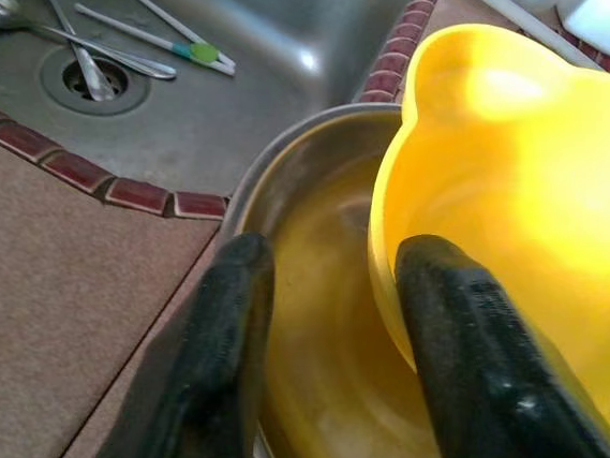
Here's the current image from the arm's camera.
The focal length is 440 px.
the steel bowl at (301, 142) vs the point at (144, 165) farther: The point at (144, 165)
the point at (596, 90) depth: 14.3 centimetres
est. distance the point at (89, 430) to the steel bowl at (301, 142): 9.4 centimetres
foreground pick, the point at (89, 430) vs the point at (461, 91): The point at (89, 430)
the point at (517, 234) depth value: 16.5 centimetres
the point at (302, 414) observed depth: 12.1 centimetres
